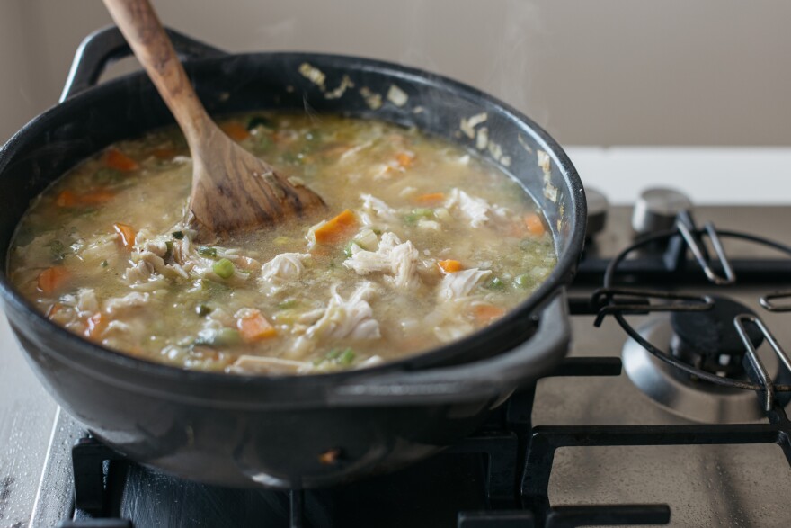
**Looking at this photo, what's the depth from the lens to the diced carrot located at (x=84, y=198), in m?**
approx. 0.693 metres

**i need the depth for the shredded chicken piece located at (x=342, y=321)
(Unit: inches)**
approx. 23.2 inches

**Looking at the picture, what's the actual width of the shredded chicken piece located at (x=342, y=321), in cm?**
approx. 2.6 centimetres

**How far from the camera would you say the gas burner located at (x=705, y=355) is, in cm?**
approx. 68.3 centimetres

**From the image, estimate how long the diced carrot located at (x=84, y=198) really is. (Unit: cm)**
approx. 3.3 centimetres

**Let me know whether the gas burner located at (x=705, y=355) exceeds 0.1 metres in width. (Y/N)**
N

